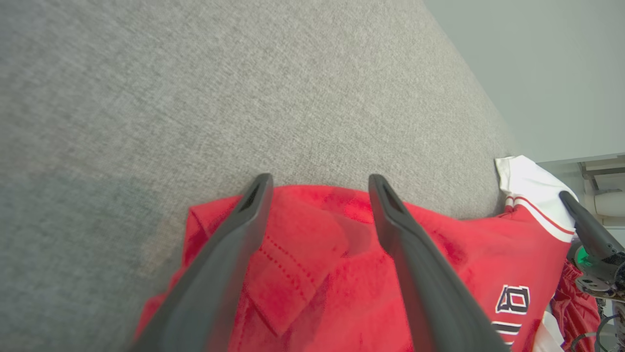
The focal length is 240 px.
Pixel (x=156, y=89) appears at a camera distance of 3.3in.
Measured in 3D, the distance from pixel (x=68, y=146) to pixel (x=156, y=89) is 1.3in.
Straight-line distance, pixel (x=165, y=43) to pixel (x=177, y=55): 0.2in.
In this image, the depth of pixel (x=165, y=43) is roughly 3.4in.
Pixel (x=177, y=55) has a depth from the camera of 3.5in.
